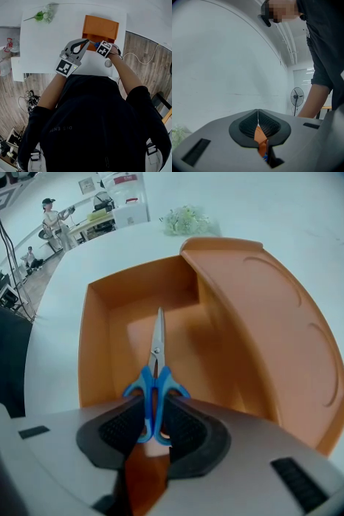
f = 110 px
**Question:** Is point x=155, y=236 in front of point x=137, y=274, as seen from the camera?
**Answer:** no

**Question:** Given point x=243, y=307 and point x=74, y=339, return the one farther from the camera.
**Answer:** point x=74, y=339

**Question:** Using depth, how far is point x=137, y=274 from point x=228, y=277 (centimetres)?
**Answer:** 9.6 cm

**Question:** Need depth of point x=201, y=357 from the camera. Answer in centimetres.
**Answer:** 12.3 cm

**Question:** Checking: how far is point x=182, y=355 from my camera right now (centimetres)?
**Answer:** 12.3 cm

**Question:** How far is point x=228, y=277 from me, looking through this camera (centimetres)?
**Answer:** 8.7 cm

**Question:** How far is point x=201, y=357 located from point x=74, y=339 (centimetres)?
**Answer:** 18.0 cm

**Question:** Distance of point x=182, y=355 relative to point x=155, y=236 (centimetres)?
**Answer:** 38.7 cm

